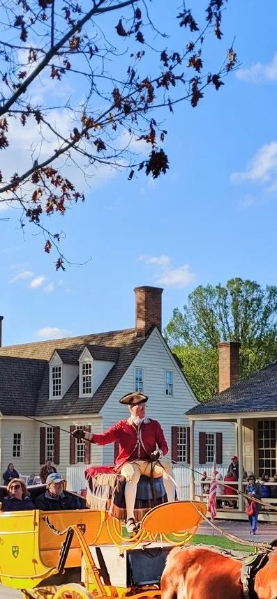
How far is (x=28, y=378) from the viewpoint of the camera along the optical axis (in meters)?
46.0

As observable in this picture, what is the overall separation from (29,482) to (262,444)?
8.33 meters

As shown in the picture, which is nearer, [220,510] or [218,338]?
[220,510]

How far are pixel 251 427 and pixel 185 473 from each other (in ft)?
9.94

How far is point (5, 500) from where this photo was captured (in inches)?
404

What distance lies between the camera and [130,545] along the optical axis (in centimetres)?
845

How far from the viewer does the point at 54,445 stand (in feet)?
142

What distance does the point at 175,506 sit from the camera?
27.9 ft

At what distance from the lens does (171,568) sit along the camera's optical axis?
7.58 m

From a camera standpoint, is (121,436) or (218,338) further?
(218,338)

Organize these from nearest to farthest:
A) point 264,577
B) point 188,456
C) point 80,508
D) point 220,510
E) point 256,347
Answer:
point 264,577
point 80,508
point 220,510
point 188,456
point 256,347

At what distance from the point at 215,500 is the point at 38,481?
611 centimetres

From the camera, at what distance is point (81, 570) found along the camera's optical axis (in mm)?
8887

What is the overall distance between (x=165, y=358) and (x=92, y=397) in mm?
4198

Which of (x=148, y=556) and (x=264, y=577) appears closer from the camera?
(x=264, y=577)

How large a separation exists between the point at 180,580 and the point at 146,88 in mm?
3908

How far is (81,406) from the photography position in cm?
4187

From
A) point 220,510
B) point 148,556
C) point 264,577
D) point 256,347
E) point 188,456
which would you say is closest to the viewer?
point 264,577

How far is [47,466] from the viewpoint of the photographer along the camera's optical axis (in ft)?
102

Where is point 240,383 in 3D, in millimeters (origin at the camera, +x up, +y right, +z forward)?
(-3065, 3684, 33153)

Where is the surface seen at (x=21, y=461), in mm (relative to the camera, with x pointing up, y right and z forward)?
(-7812, -5597, 43743)

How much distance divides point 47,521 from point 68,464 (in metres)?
33.0

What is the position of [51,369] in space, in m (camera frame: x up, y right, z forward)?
(-3.45, -4.25, 45.11)
